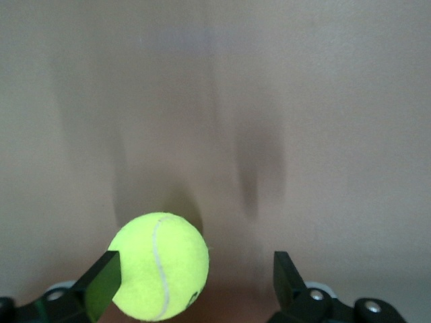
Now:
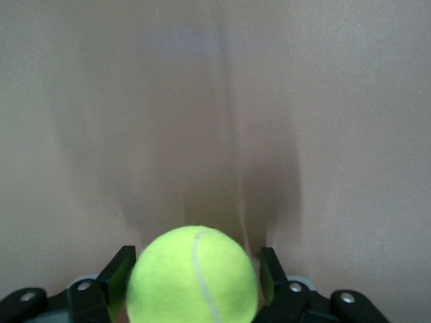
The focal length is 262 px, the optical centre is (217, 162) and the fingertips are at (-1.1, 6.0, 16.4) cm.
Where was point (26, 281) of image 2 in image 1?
[21, 269]
